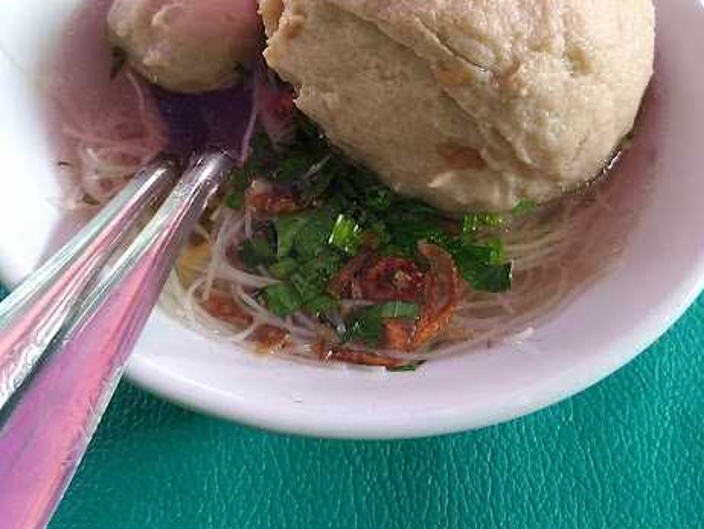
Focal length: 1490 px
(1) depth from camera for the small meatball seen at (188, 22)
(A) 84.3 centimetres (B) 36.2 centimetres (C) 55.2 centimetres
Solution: (B) 36.2 centimetres
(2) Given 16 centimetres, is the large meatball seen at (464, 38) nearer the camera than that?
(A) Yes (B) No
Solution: (B) No
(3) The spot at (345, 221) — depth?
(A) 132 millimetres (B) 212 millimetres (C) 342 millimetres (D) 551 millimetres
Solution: (C) 342 millimetres
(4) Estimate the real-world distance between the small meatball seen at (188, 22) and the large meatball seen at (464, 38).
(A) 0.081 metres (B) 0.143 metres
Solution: (A) 0.081 metres
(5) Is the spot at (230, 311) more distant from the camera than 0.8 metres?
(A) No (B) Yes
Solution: (A) No
